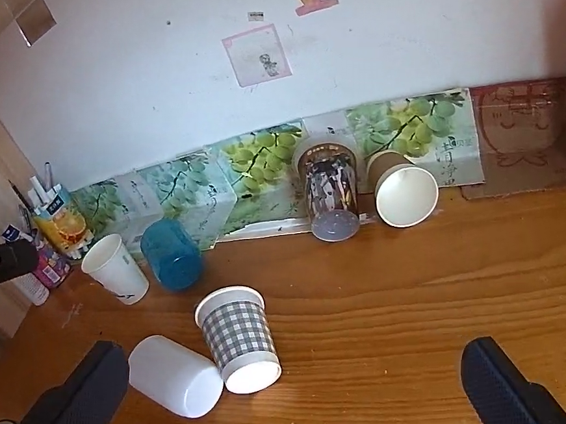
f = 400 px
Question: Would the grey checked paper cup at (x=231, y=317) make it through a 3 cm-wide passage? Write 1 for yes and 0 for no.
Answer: 0

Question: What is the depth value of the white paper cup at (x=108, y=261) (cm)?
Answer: 48.5

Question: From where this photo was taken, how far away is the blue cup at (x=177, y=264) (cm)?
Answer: 48.7

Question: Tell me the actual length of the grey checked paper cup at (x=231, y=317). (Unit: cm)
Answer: 10.1

